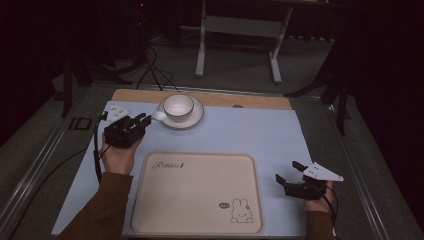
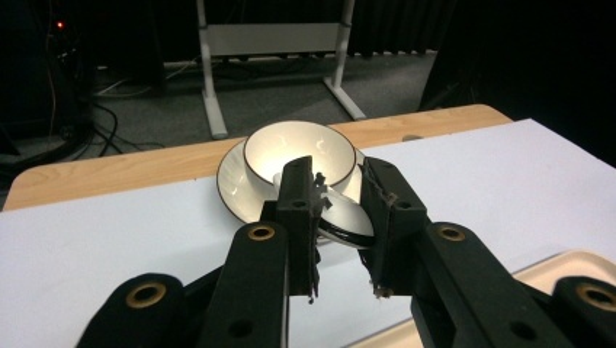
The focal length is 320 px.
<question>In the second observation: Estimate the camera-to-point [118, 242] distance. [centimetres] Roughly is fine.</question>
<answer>30</answer>
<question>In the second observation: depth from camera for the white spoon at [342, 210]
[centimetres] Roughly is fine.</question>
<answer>10</answer>
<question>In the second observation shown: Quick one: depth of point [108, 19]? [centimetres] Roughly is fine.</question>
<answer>152</answer>
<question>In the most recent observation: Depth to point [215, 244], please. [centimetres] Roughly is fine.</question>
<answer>31</answer>
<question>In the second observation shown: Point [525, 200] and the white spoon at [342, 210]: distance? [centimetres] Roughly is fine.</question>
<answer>41</answer>
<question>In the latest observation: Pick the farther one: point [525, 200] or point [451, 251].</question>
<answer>point [525, 200]</answer>
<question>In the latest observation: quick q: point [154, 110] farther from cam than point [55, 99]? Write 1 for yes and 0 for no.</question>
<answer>1</answer>
